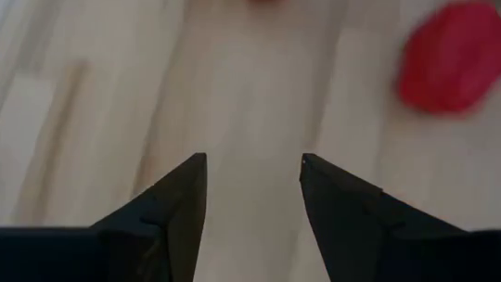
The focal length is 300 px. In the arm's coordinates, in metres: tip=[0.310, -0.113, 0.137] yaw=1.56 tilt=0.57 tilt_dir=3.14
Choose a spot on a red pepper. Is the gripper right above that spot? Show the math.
Red pepper: at (466, 45)
Where the gripper would land: (244, 178)
Gap right in the image ≈ 0.146 m
Gap up in the image ≈ 0.085 m
Image right, in the arm's axes = (cos(yaw), sin(yaw)) = (cos(1.56), sin(1.56)) = (0.011, 1.000)
Image up, in the arm's axes = (-sin(yaw), cos(yaw)) = (-1.000, 0.011)
Move = gap right × image right + gap up × image up = 0.146 × (0.011, 1.000) + 0.085 × (-1.000, 0.011) = (-0.083, 0.147) m
Goal = tip + move = (0.310, -0.113) + (-0.083, 0.147) = (0.227, 0.034) m
Length of the move = √((-0.083)² + 0.147²) = 0.169 m
Lined up (within 0.02 m)? 0.169 ≥ 0.02, so no
